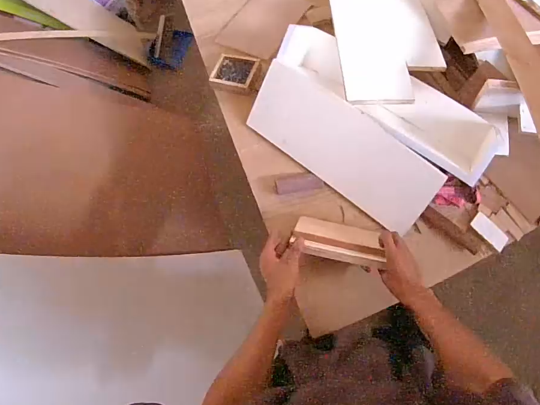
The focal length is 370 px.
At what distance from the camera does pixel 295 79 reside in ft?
2.48

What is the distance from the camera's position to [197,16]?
3.321 feet

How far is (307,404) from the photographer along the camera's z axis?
392mm

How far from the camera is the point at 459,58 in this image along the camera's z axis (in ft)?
2.60

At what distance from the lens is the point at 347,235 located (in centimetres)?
70.4

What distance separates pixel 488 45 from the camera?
2.205ft

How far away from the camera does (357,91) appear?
729mm

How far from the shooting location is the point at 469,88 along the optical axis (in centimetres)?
80.0

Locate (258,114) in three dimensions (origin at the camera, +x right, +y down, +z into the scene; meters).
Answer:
(-0.027, -0.202, 0.832)

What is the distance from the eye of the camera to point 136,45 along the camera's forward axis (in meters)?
1.88
